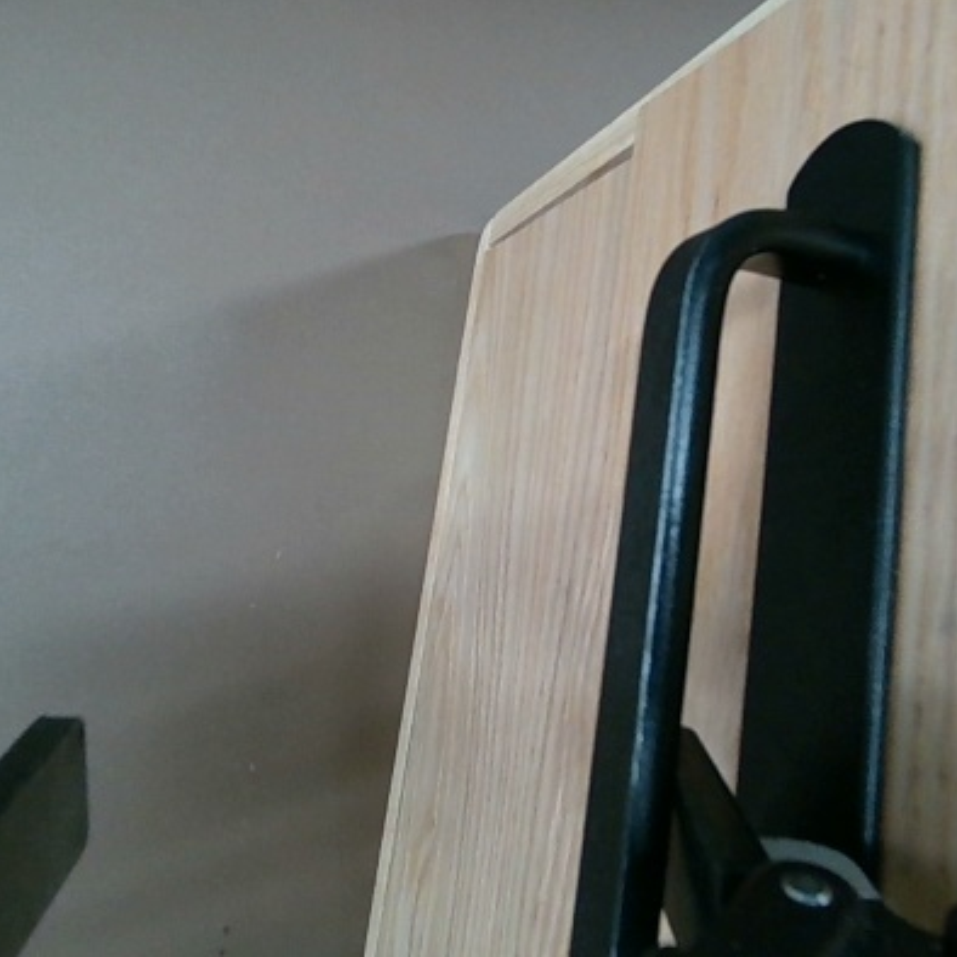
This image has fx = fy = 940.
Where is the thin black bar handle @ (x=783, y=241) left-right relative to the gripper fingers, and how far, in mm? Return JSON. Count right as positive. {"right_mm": 67}
